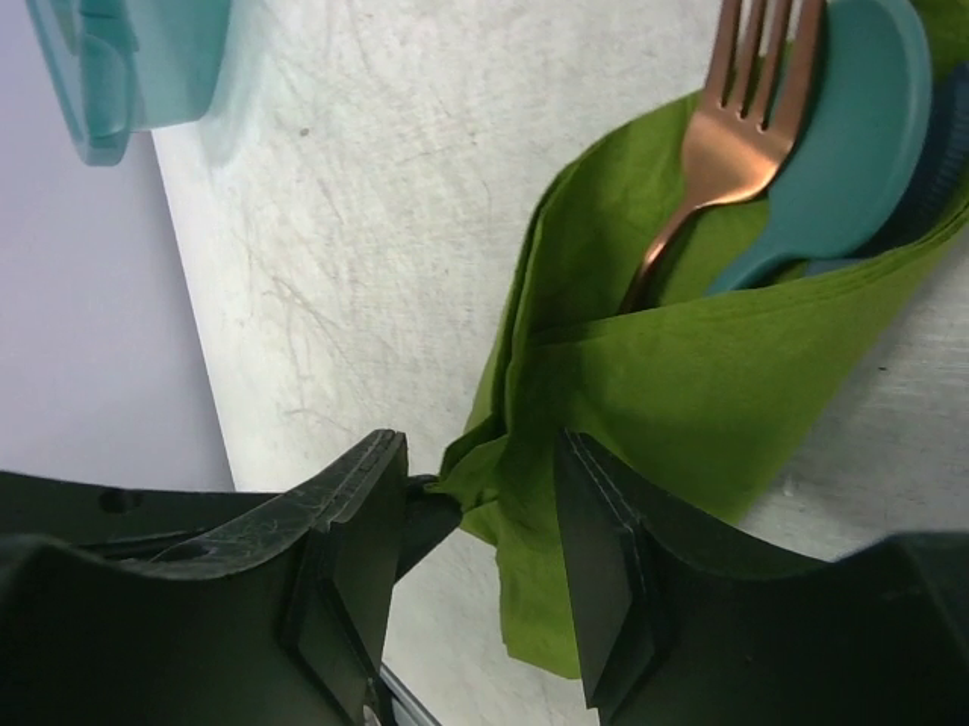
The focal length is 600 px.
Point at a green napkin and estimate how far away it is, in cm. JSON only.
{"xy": [704, 389], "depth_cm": 12.9}
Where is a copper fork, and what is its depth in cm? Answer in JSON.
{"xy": [738, 142], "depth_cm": 12.5}
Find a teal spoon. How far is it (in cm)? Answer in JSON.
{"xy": [842, 182], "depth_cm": 10.4}
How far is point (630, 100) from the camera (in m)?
0.15
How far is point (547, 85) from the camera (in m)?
0.17
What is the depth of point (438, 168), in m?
0.23
